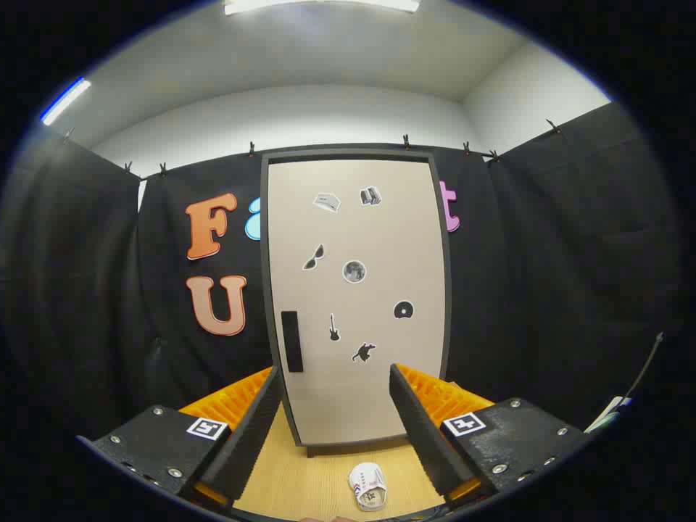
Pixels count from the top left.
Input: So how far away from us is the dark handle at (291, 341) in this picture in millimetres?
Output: 414 mm.
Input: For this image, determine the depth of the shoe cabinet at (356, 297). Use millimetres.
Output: 441 mm.
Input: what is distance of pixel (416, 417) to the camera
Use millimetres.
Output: 86 mm.
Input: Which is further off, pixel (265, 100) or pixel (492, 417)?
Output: Pixel (265, 100).
